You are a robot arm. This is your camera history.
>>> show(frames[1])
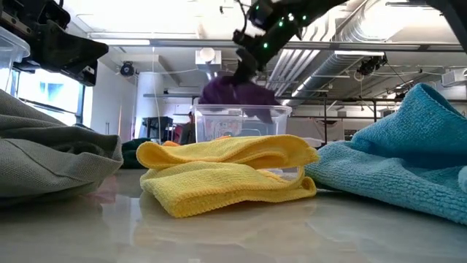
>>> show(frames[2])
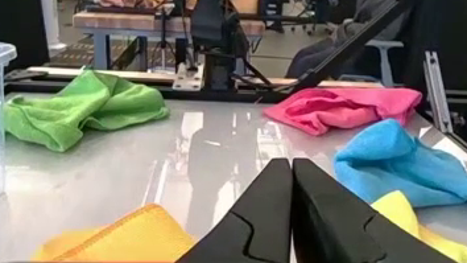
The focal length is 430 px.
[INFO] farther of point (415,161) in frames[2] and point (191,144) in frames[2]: point (191,144) in frames[2]
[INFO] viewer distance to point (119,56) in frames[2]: 2.009 meters
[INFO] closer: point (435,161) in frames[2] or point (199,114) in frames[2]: point (435,161) in frames[2]
